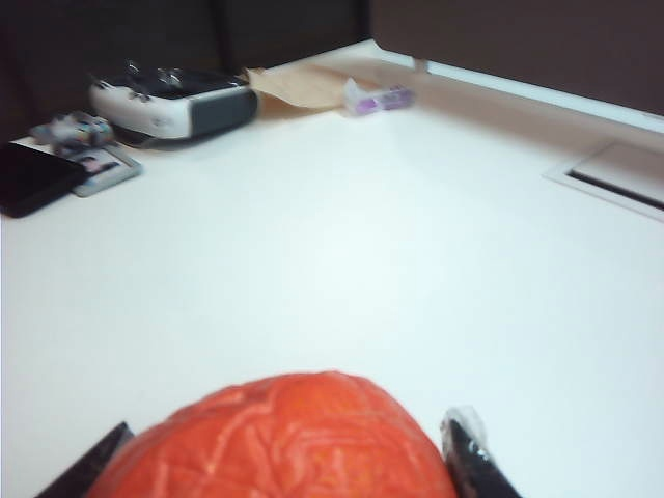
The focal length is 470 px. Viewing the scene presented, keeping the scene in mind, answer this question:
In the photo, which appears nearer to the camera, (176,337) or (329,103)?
(176,337)

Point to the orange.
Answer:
(281, 441)

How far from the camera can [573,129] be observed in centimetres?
50.7

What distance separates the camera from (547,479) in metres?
0.210

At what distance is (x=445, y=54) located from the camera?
63.8 cm

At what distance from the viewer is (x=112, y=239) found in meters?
0.400

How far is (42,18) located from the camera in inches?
48.43

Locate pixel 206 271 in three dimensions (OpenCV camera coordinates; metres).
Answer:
(-0.099, 0.018, 0.355)

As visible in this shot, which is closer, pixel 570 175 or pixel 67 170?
pixel 570 175

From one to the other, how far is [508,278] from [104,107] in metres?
0.490

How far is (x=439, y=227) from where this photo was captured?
1.242 ft

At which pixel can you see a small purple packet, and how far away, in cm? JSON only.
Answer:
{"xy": [379, 99], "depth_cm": 59.4}

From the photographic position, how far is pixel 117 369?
11.13 inches

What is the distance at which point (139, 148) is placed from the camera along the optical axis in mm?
554

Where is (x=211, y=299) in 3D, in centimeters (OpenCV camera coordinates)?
(-8.8, 3.6, 32.8)

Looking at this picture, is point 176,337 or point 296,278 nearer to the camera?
point 176,337

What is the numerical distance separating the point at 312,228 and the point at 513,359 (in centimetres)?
19.0

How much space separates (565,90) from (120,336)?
19.97 inches

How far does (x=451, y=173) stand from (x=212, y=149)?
0.270 meters
